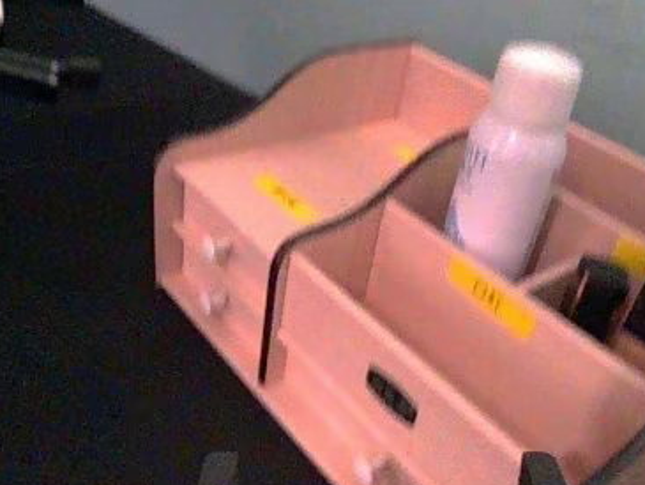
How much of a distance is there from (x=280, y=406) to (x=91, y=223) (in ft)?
0.683

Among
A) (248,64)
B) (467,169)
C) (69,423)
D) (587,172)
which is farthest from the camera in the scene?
(248,64)

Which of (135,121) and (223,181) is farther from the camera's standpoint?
(135,121)

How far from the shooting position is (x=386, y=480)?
12.53 inches

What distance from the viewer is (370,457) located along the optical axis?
322 millimetres

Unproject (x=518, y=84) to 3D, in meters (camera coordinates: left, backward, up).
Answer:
(-0.081, -0.284, 0.065)

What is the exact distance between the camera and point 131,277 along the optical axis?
1.445 feet

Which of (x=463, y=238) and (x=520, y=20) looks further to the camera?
(x=520, y=20)

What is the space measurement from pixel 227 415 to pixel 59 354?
0.098 m

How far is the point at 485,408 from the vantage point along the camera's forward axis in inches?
12.70

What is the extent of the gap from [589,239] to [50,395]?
0.276 meters

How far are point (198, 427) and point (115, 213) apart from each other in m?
0.204

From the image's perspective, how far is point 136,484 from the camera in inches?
12.47

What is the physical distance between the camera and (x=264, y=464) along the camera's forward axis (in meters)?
0.334

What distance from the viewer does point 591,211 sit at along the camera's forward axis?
0.325 metres

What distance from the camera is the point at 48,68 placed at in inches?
15.82

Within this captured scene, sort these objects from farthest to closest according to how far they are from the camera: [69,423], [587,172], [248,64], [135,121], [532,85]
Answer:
[248,64] > [135,121] > [587,172] > [69,423] > [532,85]

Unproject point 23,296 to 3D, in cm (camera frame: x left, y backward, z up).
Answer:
(17.4, -41.0, -3.2)

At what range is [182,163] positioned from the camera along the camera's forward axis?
0.396 m

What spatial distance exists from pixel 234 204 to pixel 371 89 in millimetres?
146

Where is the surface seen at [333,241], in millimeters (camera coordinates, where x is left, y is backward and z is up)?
(-5, -339, 0)

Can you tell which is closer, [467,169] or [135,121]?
[467,169]

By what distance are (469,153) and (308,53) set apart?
0.361m
